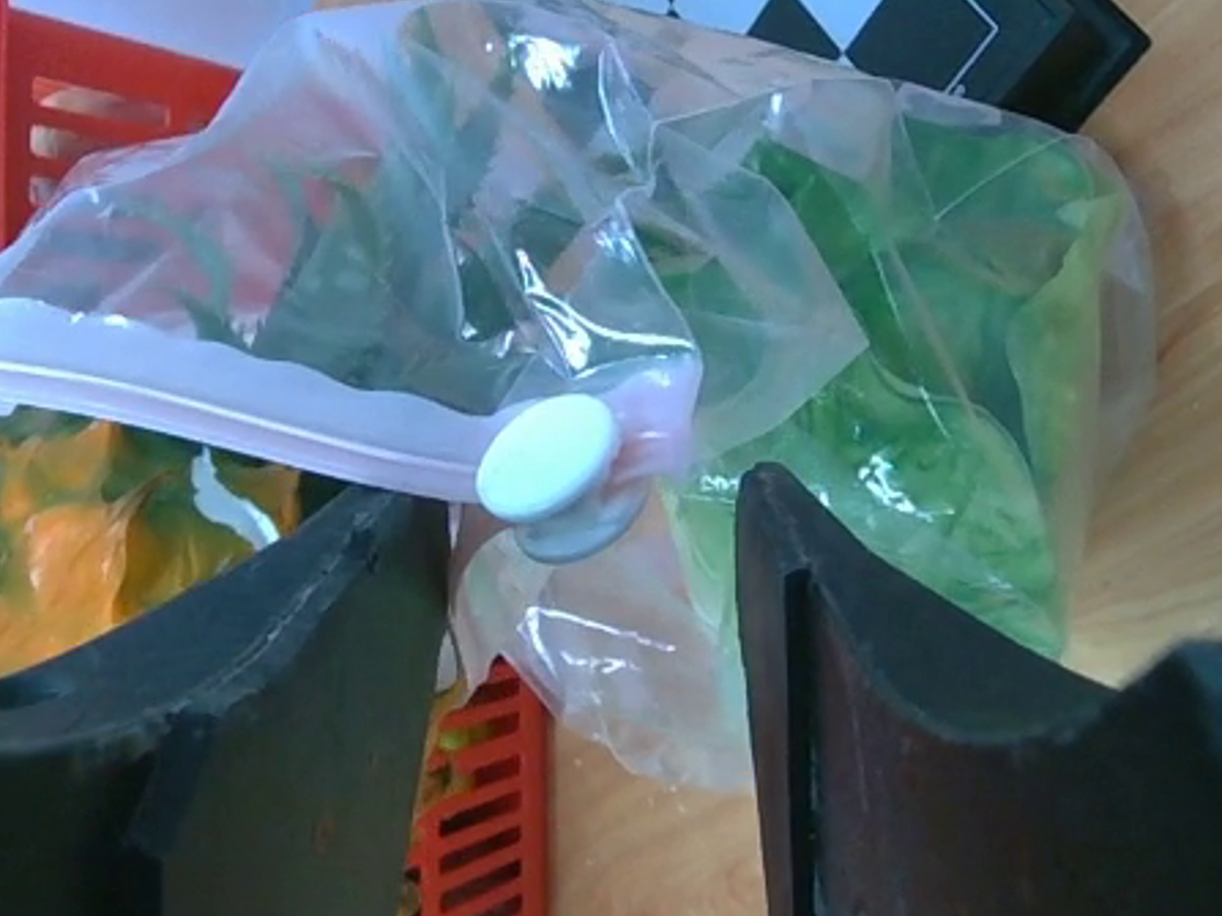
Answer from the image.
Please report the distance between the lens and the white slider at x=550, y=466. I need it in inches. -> 5.1 inches
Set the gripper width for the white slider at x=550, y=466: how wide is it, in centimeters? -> 1.7 centimeters
